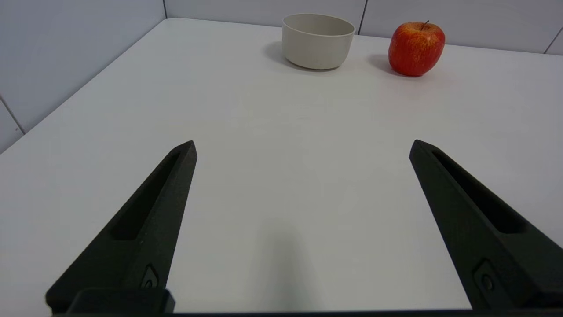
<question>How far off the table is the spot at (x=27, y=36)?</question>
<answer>6.9 cm</answer>
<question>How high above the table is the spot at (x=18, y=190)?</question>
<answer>0.0 cm</answer>
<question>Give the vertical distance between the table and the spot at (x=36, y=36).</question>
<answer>6.6 cm</answer>
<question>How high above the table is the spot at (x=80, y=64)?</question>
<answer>1.9 cm</answer>
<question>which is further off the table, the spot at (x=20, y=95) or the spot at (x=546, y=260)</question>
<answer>The spot at (x=546, y=260)</answer>
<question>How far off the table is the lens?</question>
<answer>17.9 cm</answer>
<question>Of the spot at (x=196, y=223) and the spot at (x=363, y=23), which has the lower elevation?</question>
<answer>The spot at (x=196, y=223)</answer>
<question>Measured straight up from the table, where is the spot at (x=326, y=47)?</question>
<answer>4.2 cm</answer>
